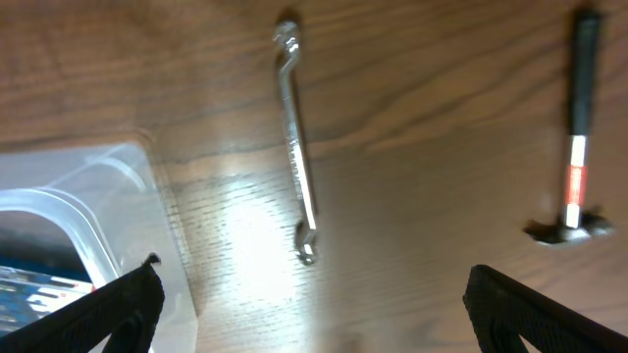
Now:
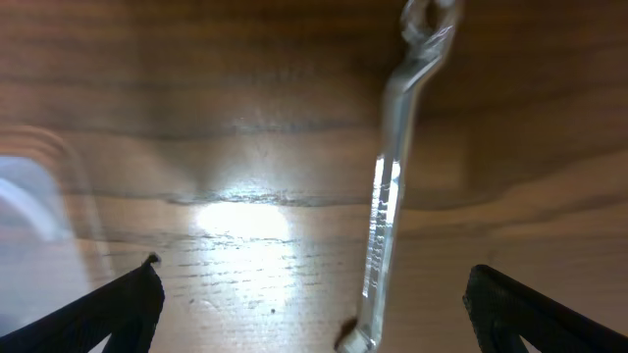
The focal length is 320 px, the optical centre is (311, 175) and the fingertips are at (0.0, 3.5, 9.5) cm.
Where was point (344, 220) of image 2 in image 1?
[277, 155]
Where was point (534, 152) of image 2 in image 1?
[371, 95]
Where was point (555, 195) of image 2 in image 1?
[395, 118]
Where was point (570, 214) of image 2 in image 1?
[409, 128]
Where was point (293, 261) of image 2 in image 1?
[255, 187]
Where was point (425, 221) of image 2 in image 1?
[326, 147]
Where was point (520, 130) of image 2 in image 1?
[357, 85]
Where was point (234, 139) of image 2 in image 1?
[205, 119]
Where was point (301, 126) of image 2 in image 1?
[239, 105]
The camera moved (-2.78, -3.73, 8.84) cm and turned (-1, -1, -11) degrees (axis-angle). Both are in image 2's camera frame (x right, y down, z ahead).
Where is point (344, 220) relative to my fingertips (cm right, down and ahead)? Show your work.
In image 1: (277, 155)
Lens distortion: small
With the camera's turn undone = (277, 155) rotated by (1, 1, 11) degrees = (288, 144)
Shift in y = 144 - 220 = -76 px
Pixels from centre = 144 - 175 = -31 px
Depth = (focal length × move down - pixels from centre × move ahead) / shift = (320 × (-3.73) - (-31) × 8.84) / (-76) = (-1193.6 - (-274.04)) / (-76) = -919.56 / (-76) = 12.1 cm
Right of the camera = (x - centre x) × depth / focal length = (344 - 311) × 12.1 / 320 = 1.2 cm
Down from the camera = (y - centre y) × depth / focal length = (220 - 175) × 12.1 / 320 = 1.7 cm
Offset = (right, down, depth) - fingertips = (1.2, 1.7, 12.1) - (0.0, 3.5, 9.5) = (1.2, -1.8, 2.6) cm
Would closing now pinch that exact spot? no
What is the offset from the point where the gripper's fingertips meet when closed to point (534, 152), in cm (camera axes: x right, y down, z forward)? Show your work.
In image 1: (371, 95)
Lens distortion: small
With the camera's turn undone = (371, 95) rotated by (1, 1, 11) degrees = (392, 102)
Shift in x = 392 - 534 = -142 px
Pixels from centre = 392 - 311 = 81 px
Depth = (focal length × move right - pixels from centre × move ahead) / shift = (320 × (-2.78) - 81 × 8.84) / (-142) = (-889.6 - 716.04) / (-142) = -1605.64 / (-142) = 11.3 cm
Right of the camera = (x - centre x) × depth / focal length = (534 - 311) × 11.3 / 320 = 7.9 cm
Down from the camera = (y - centre y) × depth / focal length = (152 - 175) × 11.3 / 320 = -0.8 cm
Offset = (right, down, depth) - fingertips = (7.9, -0.8, 11.3) - (0.0, 3.5, 9.5) = (7.9, -4.3, 1.8) cm
Would closing now pinch that exact spot? no
